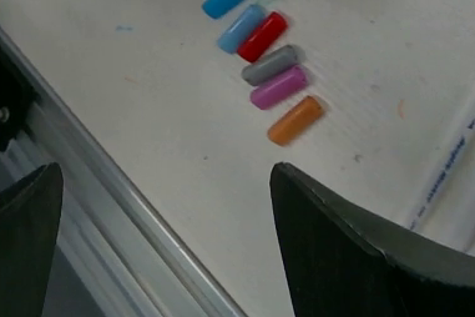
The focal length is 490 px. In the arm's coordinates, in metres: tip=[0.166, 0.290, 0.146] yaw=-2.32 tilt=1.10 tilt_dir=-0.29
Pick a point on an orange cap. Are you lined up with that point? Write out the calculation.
Orange cap: pixel (308, 111)
Spot straight below the gripper: (340, 133)
Error right in the image ≈ -0.014 m
Error up in the image ≈ 0.011 m
Image right, in the arm's axes = (cos(yaw), sin(yaw)) = (cos(-2.32), sin(-2.32)) = (-0.681, -0.732)
Image up, in the arm's axes = (-sin(yaw), cos(yaw)) = (0.732, -0.681)
Move = error right × image right + error up × image up = -0.014 × (-0.681, -0.732) + 0.011 × (0.732, -0.681) = (0.018, 0.003) m
Goal = tip + move = (0.166, 0.290) + (0.018, 0.003) = (0.184, 0.293) m
Length of the move = √(0.018² + 0.003²) = 0.018 m
Lined up (within 0.02 m)? 0.018 < 0.02, so yes
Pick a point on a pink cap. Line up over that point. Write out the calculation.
Pink cap: pixel (292, 80)
Spot straight below the gripper: (340, 133)
Error right in the image ≈ -0.022 m
Error up in the image ≈ 0.028 m
Image right, in the arm's axes = (cos(yaw), sin(yaw)) = (cos(-2.32), sin(-2.32)) = (-0.681, -0.732)
Image up, in the arm's axes = (-sin(yaw), cos(yaw)) = (0.732, -0.681)
Move = error right × image right + error up × image up = -0.022 × (-0.681, -0.732) + 0.028 × (0.732, -0.681) = (0.035, -0.003) m
Goal = tip + move = (0.166, 0.290) + (0.035, -0.003) = (0.201, 0.287) m
Length of the move = √(0.035² + (-0.003)²) = 0.035 m
Lined up before the move (within 0.02 m)? 0.035 ≥ 0.02, so no
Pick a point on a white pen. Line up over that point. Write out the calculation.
White pen: pixel (466, 122)
Spot straight below the gripper: (340, 133)
Error right in the image ≈ 0.058 m
Error up in the image ≈ 0.006 m
Image right, in the arm's axes = (cos(yaw), sin(yaw)) = (cos(-2.32), sin(-2.32)) = (-0.681, -0.732)
Image up, in the arm's axes = (-sin(yaw), cos(yaw)) = (0.732, -0.681)
Move = error right × image right + error up × image up = 0.058 × (-0.681, -0.732) + 0.006 × (0.732, -0.681) = (-0.035, -0.047) m
Goal = tip + move = (0.166, 0.290) + (-0.035, -0.047) = (0.131, 0.243) m
Length of the move = √((-0.035)² + (-0.047)²) = 0.059 m
Lined up before the move (within 0.02 m)? 0.059 ≥ 0.02, so no
